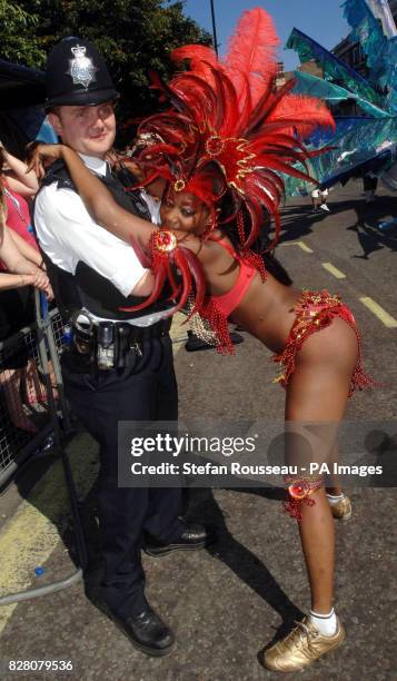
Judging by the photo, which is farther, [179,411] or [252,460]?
[179,411]

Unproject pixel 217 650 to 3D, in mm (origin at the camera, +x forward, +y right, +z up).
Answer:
(2146, 82, -1347)

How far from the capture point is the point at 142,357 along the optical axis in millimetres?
2158

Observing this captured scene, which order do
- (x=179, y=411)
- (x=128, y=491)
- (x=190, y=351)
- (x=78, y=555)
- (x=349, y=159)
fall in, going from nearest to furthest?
(x=128, y=491)
(x=78, y=555)
(x=179, y=411)
(x=190, y=351)
(x=349, y=159)

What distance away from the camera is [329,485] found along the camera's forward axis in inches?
107

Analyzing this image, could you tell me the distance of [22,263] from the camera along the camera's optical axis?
3252mm

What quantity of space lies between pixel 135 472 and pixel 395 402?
2.43 meters

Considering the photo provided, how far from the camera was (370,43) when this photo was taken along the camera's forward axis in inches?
366

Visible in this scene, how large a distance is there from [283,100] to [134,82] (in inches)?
869

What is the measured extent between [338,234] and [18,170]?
814 centimetres

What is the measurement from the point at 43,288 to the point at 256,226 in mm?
1530

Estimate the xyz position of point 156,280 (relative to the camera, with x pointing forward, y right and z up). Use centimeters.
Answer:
(175, -15, 21)

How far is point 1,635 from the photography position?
2312 mm

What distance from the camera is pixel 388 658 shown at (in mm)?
2027

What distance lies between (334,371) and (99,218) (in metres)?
1.06

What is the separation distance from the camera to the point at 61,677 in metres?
2.10

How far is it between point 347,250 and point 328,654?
7512mm

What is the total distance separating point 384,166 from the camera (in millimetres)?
10117

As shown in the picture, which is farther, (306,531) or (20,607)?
(20,607)

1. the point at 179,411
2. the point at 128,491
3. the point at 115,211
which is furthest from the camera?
the point at 179,411

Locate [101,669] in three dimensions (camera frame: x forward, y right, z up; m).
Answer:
(2.12, -0.42, -1.41)

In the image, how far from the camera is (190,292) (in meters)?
1.92

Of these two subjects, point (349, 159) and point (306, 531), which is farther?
point (349, 159)
